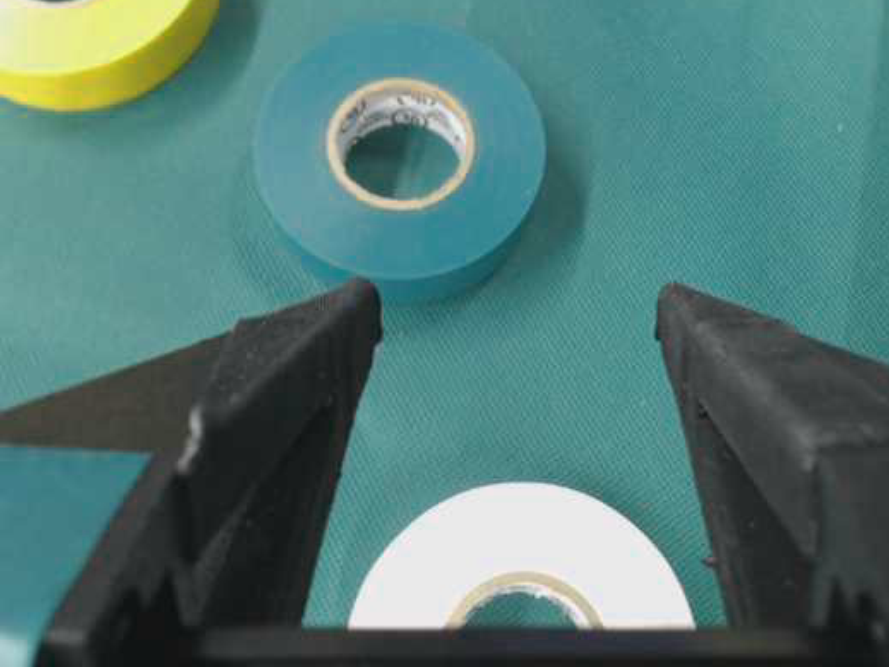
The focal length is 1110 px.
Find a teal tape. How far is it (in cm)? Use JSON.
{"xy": [370, 79], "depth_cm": 28.1}
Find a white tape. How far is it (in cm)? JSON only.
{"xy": [550, 542], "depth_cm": 24.1}
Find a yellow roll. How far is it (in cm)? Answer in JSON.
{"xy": [93, 50], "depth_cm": 27.7}
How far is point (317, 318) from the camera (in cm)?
13.0
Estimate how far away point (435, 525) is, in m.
0.241
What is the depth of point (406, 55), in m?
0.284
